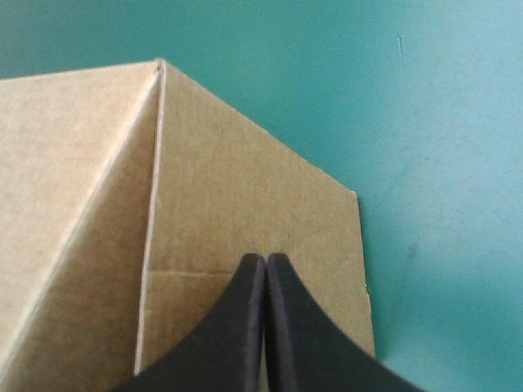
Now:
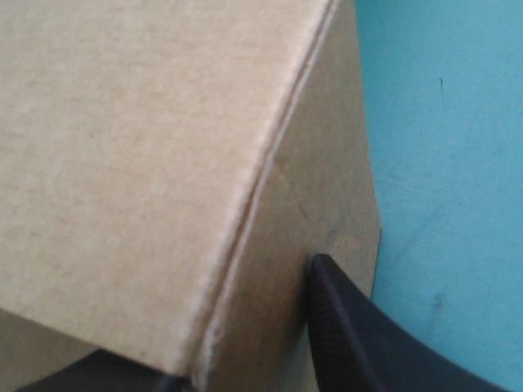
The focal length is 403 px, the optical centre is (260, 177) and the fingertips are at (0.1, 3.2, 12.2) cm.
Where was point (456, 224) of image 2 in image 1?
[423, 177]
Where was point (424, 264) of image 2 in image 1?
[398, 219]
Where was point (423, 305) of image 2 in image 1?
[400, 256]
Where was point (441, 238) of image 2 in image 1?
[411, 193]
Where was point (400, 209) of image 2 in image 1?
[373, 171]
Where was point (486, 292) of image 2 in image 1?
[454, 237]
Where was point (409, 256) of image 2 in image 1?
[384, 214]
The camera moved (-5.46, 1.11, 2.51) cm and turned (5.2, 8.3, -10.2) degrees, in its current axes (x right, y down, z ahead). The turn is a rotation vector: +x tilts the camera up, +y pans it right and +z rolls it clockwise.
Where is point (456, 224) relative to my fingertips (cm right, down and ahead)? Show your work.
In image 1: (423, 177)
Lens distortion: small
Corrected for the turn = (423, 177) rotated by (-5.2, -8.3, 10.2) degrees = (354, 235)
Parallax in x = 354 - 456 = -102 px
Pixels from centre = 354 - 260 = 94 px
Depth = (focal length × move right - pixels from centre × move ahead) / parallax = (403 × (-5.46) - 94 × 2.51) / (-102) = (-2200.38 - 235.94) / (-102) = -2436.32 / (-102) = 23.9 cm
Right of the camera = (x - centre x) × depth / focal length = (456 - 260) × 23.9 / 403 = 11.6 cm
Down from the camera = (y - centre y) × depth / focal length = (224 - 177) × 23.9 / 403 = 2.8 cm
Offset = (right, down, depth) - fingertips = (11.6, 2.8, 23.9) - (0.1, 3.2, 12.2) = (11.5, -0.4, 11.7) cm
Between the fingers? no
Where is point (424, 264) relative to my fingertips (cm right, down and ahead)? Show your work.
In image 1: (398, 219)
Lens distortion: small
Corrected for the turn = (398, 219) rotated by (-5.2, -8.3, 10.2) degrees = (325, 272)
Parallax in x = 325 - 424 = -99 px
Pixels from centre = 325 - 260 = 65 px
Depth = (focal length × move right - pixels from centre × move ahead) / parallax = (403 × (-5.46) - 65 × 2.51) / (-99) = (-2200.38 - 163.15) / (-99) = -2363.53 / (-99) = 23.9 cm
Right of the camera = (x - centre x) × depth / focal length = (424 - 260) × 23.9 / 403 = 9.7 cm
Down from the camera = (y - centre y) × depth / focal length = (264 - 177) × 23.9 / 403 = 5.2 cm
Offset = (right, down, depth) - fingertips = (9.7, 5.2, 23.9) - (0.1, 3.2, 12.2) = (9.6, 2.0, 11.7) cm
Between the fingers? no
